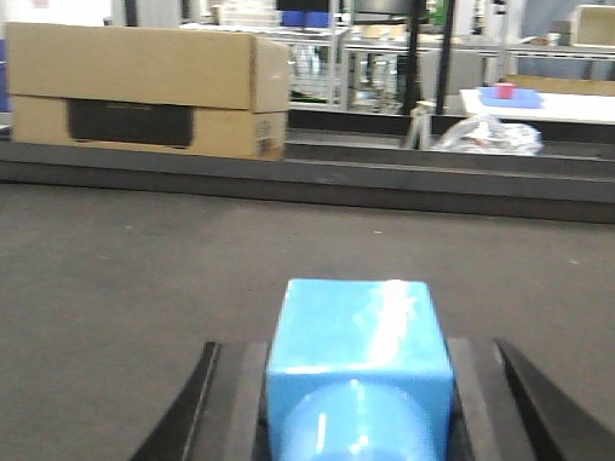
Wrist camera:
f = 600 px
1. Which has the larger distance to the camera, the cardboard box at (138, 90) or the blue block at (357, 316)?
the cardboard box
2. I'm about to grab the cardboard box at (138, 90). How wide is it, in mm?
217mm
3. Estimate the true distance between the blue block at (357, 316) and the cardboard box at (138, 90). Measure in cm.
105.9cm
